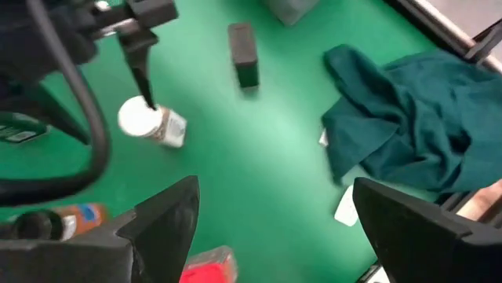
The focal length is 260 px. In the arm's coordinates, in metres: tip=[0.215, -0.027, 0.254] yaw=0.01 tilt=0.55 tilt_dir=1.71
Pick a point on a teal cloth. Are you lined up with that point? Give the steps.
Teal cloth: at (412, 122)
Spot straight below the gripper: (276, 190)
Error right in the image: about 0.179 m
Error up in the image: about 0.087 m
Image right, in the arm's axes = (cos(yaw), sin(yaw)) = (cos(0.01), sin(0.01)) = (1.000, 0.010)
Image up, in the arm's axes = (-sin(yaw), cos(yaw)) = (-0.010, 1.000)
Move = error right * image right + error up * image up = 0.179 * (1.000, 0.010) + 0.087 * (-0.010, 1.000) = (0.178, 0.089) m
New position = tip + move = (0.215, -0.027) + (0.178, 0.089) = (0.393, 0.062) m
Length of the move = sqrt(0.178^2 + 0.089^2) = 0.199 m
Lined up (within 0.02 m)? 0.199 >= 0.02, so no
